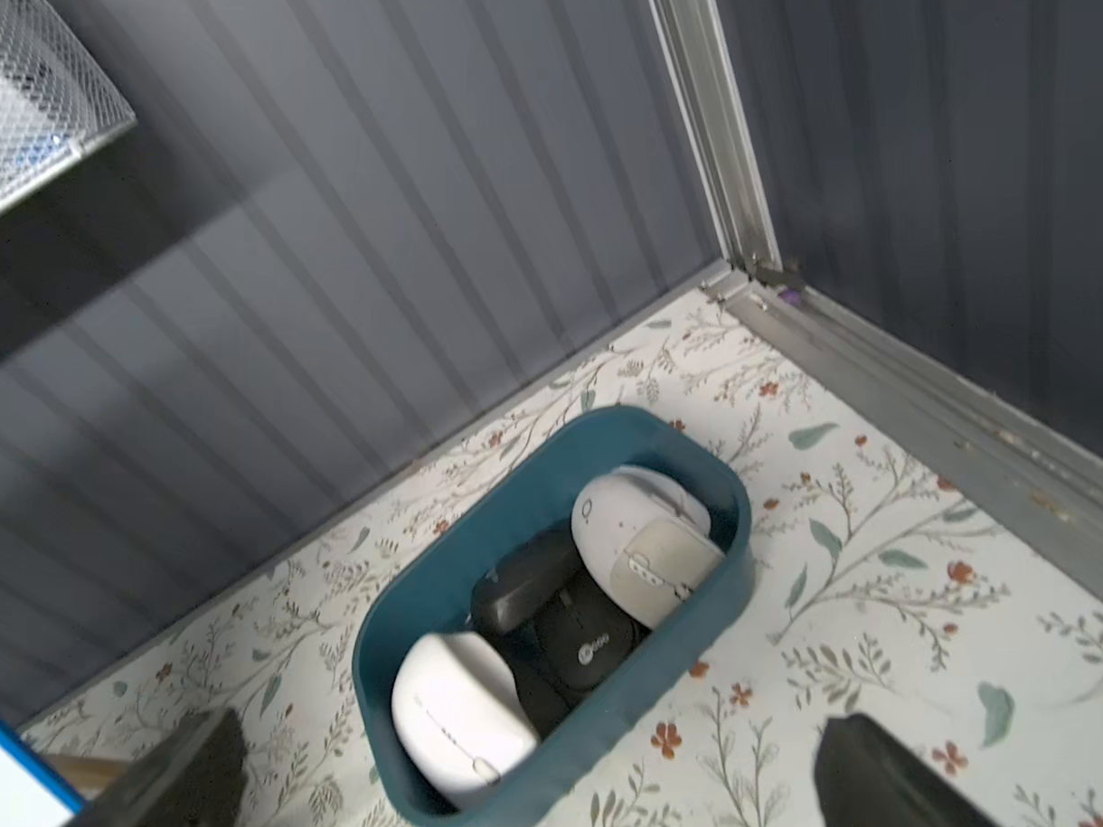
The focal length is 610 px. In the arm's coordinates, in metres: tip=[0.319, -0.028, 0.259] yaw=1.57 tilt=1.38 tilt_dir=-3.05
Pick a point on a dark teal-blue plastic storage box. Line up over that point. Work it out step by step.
Dark teal-blue plastic storage box: pixel (613, 436)
Spot straight below the gripper: below the image
Gap right in the image ≈ -0.041 m
Gap up in the image ≈ 0.283 m
Image right, in the arm's axes = (cos(yaw), sin(yaw)) = (cos(1.57), sin(1.57)) = (0.001, 1.000)
Image up, in the arm's axes = (-sin(yaw), cos(yaw)) = (-1.000, 0.001)
Move = gap right * image right + gap up * image up = -0.041 * (0.001, 1.000) + 0.283 * (-1.000, 0.001) = (-0.283, -0.041) m
Target = tip + move = (0.319, -0.028) + (-0.283, -0.041) = (0.036, -0.069) m
Distance to move = sqrt((-0.283)^2 + (-0.041)^2) = 0.286 m
Lined up before the move (within 0.02 m)? 0.286 >= 0.02, so no
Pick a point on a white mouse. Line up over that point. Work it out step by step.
White mouse: pixel (463, 727)
Spot straight below the gripper: below the image
Gap right in the image ≈ -0.142 m
Gap up in the image ≈ 0.110 m
Image right, in the arm's axes = (cos(yaw), sin(yaw)) = (cos(1.57), sin(1.57)) = (0.001, 1.000)
Image up, in the arm's axes = (-sin(yaw), cos(yaw)) = (-1.000, 0.001)
Move = gap right * image right + gap up * image up = -0.142 * (0.001, 1.000) + 0.110 * (-1.000, 0.001) = (-0.110, -0.142) m
Target = tip + move = (0.319, -0.028) + (-0.110, -0.142) = (0.209, -0.170) m
Distance to move = sqrt((-0.110)^2 + (-0.142)^2) = 0.180 m
Lined up before the move (within 0.02 m)? 0.180 >= 0.02, so no
